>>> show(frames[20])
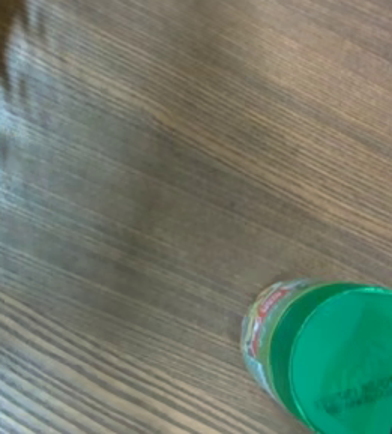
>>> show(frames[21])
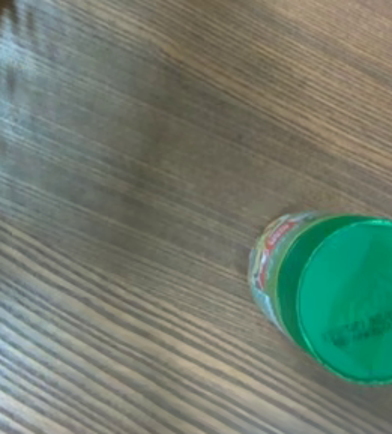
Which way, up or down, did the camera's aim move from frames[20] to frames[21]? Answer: Down
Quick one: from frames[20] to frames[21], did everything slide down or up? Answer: Up
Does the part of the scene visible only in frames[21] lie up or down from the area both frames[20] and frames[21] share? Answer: Down
